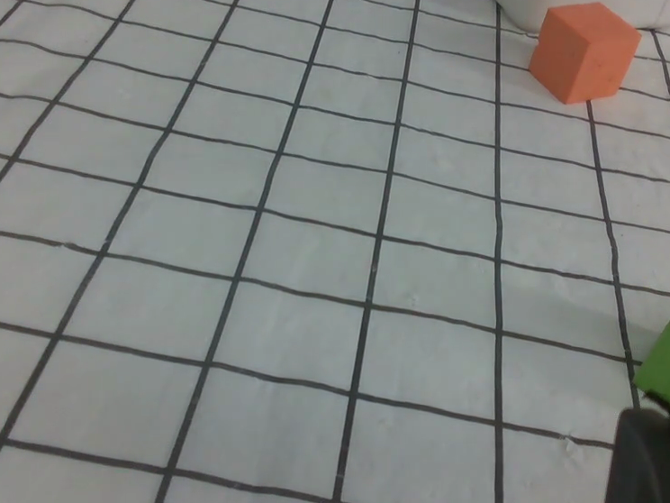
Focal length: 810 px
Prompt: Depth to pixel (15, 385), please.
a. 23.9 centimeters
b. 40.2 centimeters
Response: a. 23.9 centimeters

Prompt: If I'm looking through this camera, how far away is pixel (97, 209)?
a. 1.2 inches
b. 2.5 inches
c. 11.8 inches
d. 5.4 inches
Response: c. 11.8 inches

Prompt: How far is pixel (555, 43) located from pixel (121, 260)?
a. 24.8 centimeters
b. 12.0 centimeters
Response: a. 24.8 centimeters

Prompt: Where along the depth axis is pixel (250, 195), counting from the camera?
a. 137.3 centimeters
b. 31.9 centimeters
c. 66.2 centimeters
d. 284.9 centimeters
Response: b. 31.9 centimeters

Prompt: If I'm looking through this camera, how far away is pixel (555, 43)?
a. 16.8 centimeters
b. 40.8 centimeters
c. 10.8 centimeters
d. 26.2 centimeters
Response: b. 40.8 centimeters

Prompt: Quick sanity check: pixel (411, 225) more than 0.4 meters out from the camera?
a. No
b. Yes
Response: a. No

